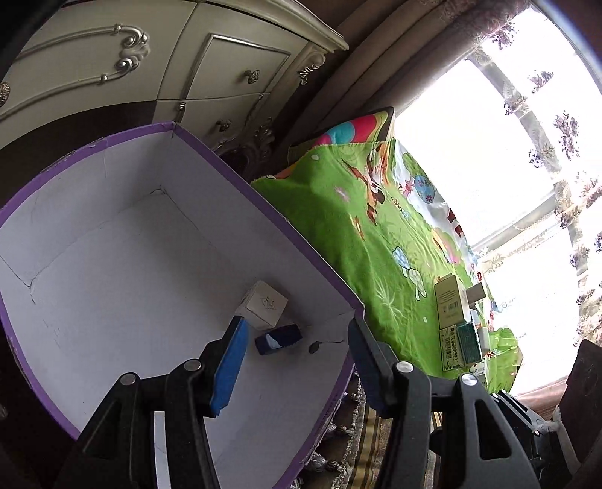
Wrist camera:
the spot at pixel <217, 182> depth from viewpoint (millimetres): 239
est. distance the spot at pixel <394, 89> to the spot at pixel <101, 284> (millimetres): 638
the spot at pixel <101, 284> z distance from camera (millimetres): 185
estimated 3D distance, the spot at pixel <155, 320> to the spot at pixel <217, 182> (millimetres): 166
